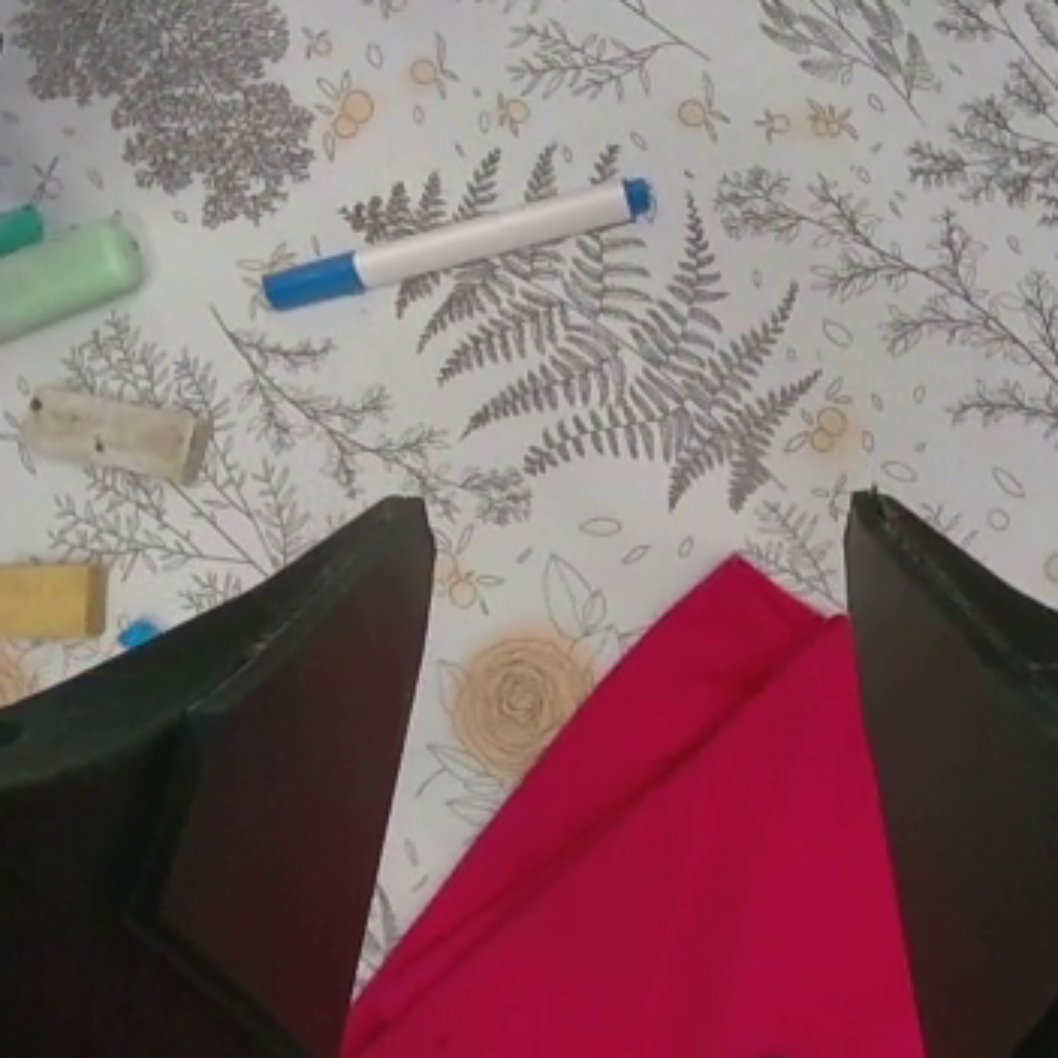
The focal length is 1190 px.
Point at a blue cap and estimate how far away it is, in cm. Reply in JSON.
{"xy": [333, 278], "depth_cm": 36.5}
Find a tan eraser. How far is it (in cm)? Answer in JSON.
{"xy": [37, 604], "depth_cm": 35.3}
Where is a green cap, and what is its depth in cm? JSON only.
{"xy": [4, 233], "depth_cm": 37.7}
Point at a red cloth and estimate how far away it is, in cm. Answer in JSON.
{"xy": [667, 911], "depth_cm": 32.1}
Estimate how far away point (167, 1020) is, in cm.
7.1
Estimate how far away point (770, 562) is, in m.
0.351
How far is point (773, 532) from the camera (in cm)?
35.2
